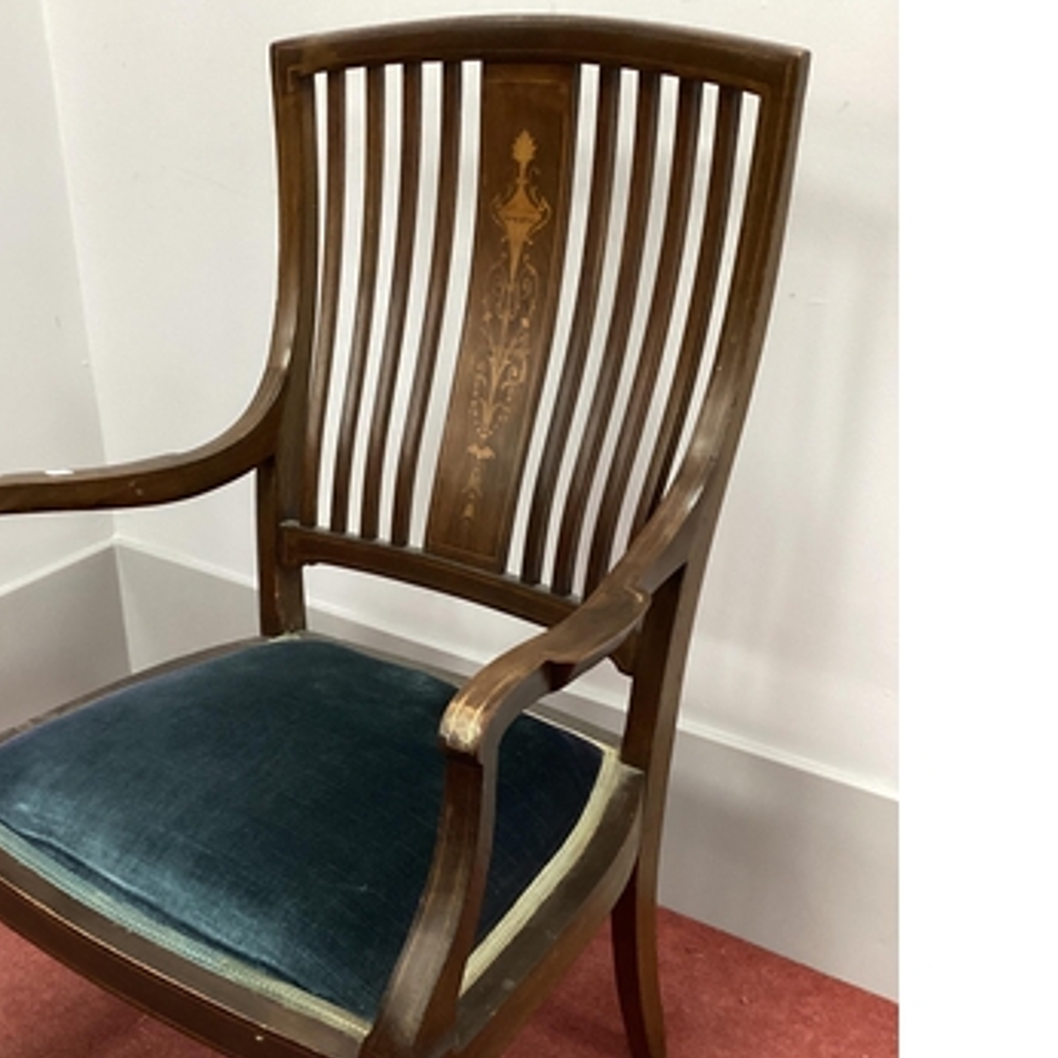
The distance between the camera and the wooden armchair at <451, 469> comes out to 5.1 ft.
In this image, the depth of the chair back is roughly 5.0 ft.
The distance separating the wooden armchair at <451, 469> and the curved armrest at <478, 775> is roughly 1.3 ft.
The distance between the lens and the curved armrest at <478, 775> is 4.1 ft.
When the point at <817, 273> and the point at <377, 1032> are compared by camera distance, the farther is the point at <817, 273>.
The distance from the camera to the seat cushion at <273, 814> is 4.7 ft.
